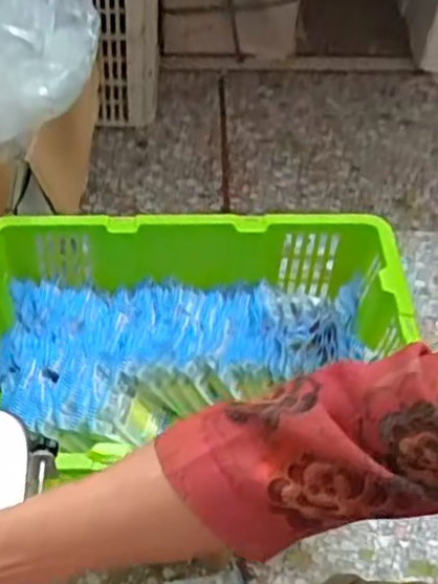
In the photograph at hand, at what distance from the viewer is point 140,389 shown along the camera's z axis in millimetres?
830

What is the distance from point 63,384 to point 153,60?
965mm

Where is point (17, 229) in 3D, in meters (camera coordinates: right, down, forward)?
(-0.242, -0.074, 0.854)

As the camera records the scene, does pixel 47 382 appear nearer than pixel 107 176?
Yes

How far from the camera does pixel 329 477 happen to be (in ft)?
1.152

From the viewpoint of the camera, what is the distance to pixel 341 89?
1.838 m

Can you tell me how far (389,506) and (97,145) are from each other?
1.319 m

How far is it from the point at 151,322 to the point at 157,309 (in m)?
0.028

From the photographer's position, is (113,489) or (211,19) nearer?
(113,489)

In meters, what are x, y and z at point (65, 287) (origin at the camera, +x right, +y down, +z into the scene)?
(-0.197, -0.005, 0.906)

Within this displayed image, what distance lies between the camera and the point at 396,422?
32.6 centimetres

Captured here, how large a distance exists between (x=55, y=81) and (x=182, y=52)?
101.8cm

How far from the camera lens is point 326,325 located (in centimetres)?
86.0

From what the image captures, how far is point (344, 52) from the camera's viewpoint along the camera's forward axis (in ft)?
6.512

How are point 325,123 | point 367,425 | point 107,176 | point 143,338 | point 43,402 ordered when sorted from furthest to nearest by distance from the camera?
point 325,123, point 107,176, point 143,338, point 43,402, point 367,425

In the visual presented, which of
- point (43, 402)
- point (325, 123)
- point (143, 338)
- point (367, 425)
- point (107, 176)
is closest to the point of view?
point (367, 425)

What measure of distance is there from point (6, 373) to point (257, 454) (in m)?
0.498

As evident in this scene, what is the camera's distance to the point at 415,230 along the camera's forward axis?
1.456m

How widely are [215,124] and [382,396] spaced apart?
1.400m

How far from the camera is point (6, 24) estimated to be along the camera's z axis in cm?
82.3

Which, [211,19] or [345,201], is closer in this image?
[345,201]

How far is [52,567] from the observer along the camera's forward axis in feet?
1.170

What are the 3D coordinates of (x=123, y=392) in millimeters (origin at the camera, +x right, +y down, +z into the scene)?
(-111, 117, 810)
